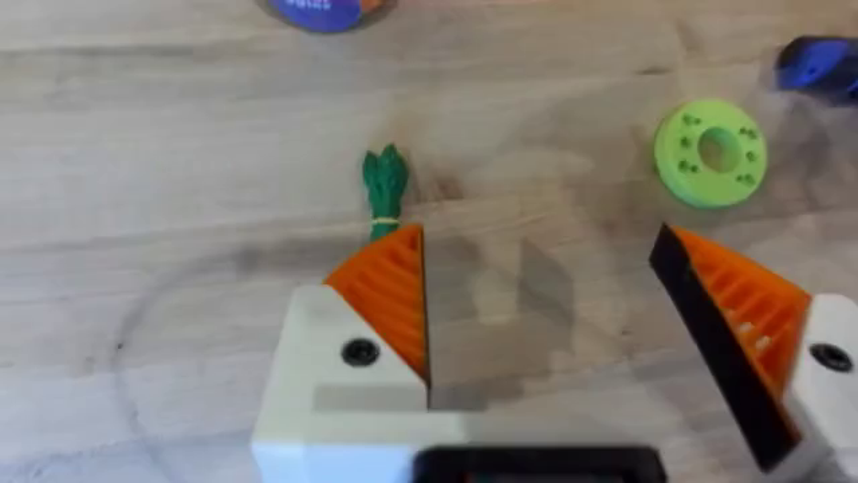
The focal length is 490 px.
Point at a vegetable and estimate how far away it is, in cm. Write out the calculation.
Pixel: (385, 181)
Opposite edges: (366, 193), (407, 188)
Span in pixels = √((407 - 366)² + (193 - 188)²) = 41 px
Physical span ≈ 3.1 cm
Distance = focal length × physical span / span in pixels = 490 × 3.1 / 41 = 37.0 cm
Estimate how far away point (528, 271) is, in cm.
38.0
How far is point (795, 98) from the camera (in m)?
0.455
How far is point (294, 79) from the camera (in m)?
0.381
